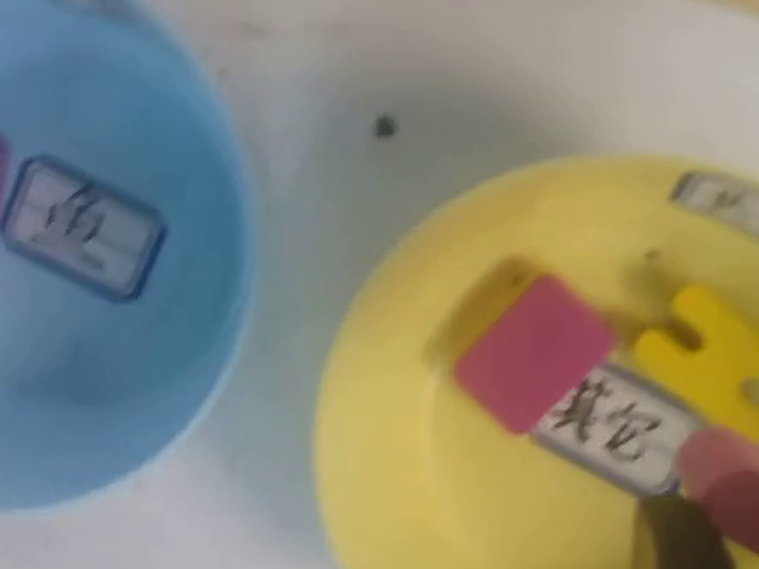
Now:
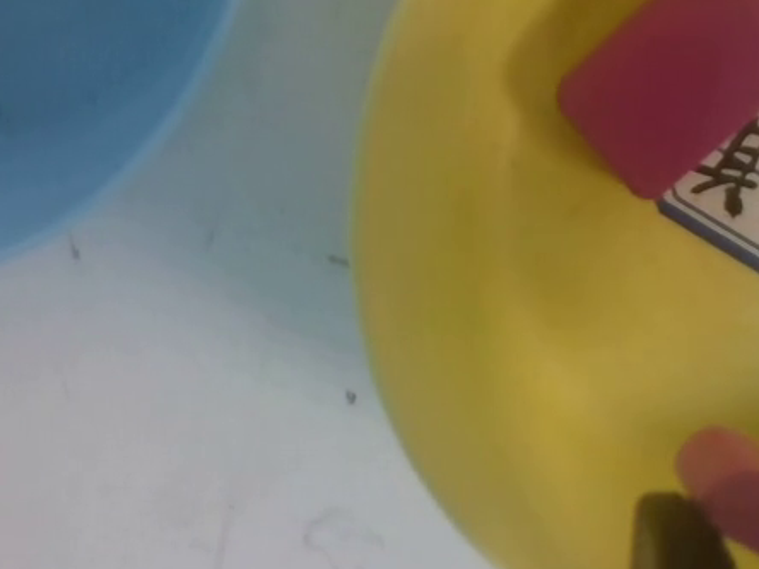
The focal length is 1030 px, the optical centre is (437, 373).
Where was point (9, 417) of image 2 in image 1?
out of view
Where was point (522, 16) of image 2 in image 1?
[429, 324]
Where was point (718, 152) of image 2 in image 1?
[565, 402]
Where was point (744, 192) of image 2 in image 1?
[587, 427]
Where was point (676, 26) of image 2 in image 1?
[523, 329]
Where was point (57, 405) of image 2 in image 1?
out of view
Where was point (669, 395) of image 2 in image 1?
[553, 568]
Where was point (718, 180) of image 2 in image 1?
[569, 419]
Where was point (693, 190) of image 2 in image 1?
[552, 427]
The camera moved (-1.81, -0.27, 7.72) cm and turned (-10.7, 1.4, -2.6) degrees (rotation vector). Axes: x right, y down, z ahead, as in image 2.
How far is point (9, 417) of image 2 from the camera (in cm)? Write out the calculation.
Match in image 1: out of view, so can't triangulate
Depth by eye ≈ 19.4 cm
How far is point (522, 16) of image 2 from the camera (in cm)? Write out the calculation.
Match in image 1: (429, 324)
Lens distortion: small
Without the rotation = (429, 324) rotated by (10.7, -1.4, 2.6) degrees = (410, 126)
Shift in x = 410 - 522 = -112 px
Pixels from centre = 410 - 437 = -27 px
Depth = (focal length * move right - pixels from centre * move ahead) / shift = (1030 * (-1.81) - (-27) * 7.72) / (-112) = (-1864.3 - (-208.44)) / (-112) = -1655.86 / (-112) = 14.8 cm
